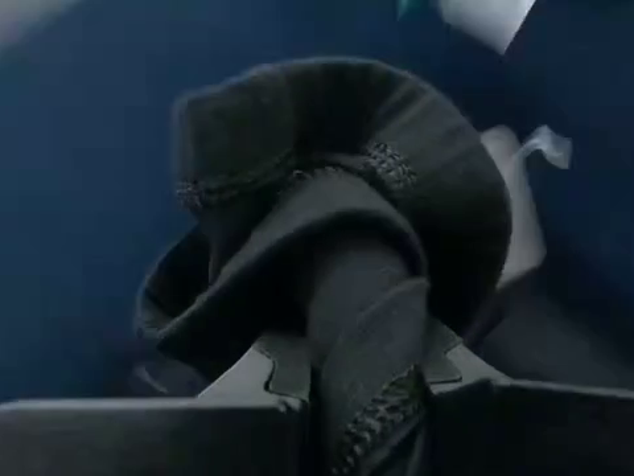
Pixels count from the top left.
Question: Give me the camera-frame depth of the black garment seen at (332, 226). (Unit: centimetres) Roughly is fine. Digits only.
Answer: 9

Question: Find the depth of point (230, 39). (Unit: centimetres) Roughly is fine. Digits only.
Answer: 20

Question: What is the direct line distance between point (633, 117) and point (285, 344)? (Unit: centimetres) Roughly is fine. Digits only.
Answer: 20

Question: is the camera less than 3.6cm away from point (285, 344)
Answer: No.

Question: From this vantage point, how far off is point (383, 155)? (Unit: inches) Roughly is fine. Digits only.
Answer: 4

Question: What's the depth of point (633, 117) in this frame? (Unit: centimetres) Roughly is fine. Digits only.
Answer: 19

